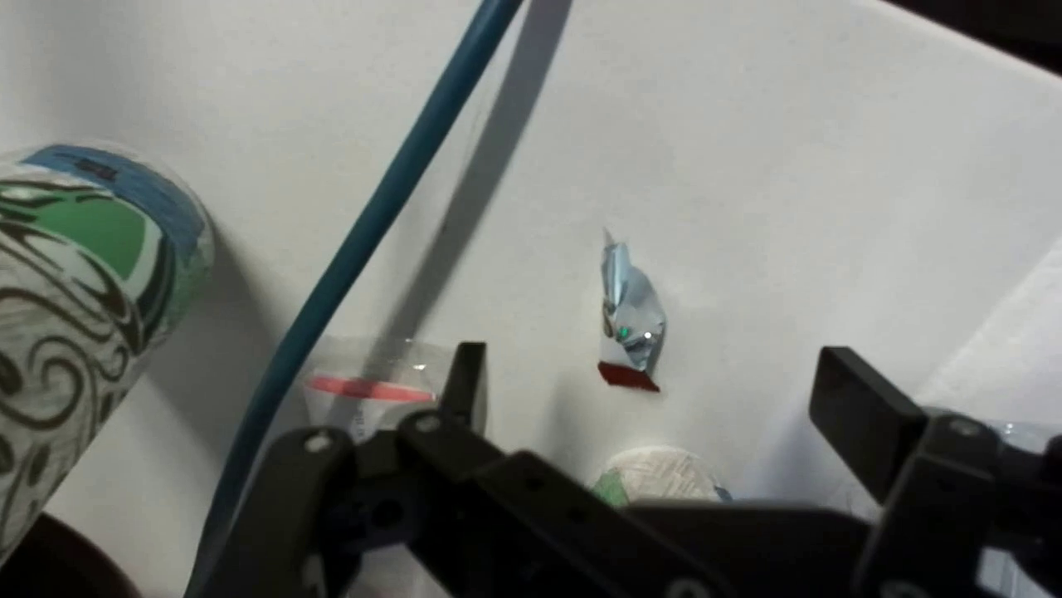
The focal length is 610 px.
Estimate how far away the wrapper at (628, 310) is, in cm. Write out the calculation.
Real size ≈ 2.1 cm
Edges: (601, 310), (663, 311)
Size in pixels = √((663 − 601)² + (311 − 310)²) = 62 px
Distance = focal length × real size ÷ size in pixels = 610 × 2.1 ÷ 62 = 20.7 cm
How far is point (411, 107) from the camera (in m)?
0.169
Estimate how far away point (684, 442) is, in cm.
22.8
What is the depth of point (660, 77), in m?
0.164
